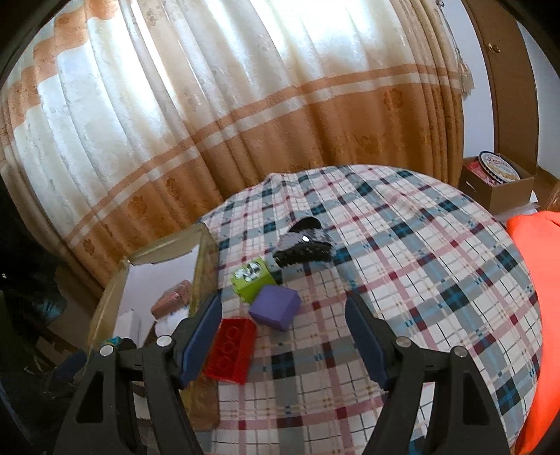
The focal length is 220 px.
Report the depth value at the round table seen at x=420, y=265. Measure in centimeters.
18.2
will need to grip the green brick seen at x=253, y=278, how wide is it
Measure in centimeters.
4.3
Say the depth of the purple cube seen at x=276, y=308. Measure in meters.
0.193
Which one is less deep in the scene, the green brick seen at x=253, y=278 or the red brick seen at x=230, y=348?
red brick
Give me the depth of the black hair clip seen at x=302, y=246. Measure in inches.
9.2
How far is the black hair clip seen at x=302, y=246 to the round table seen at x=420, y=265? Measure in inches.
5.0
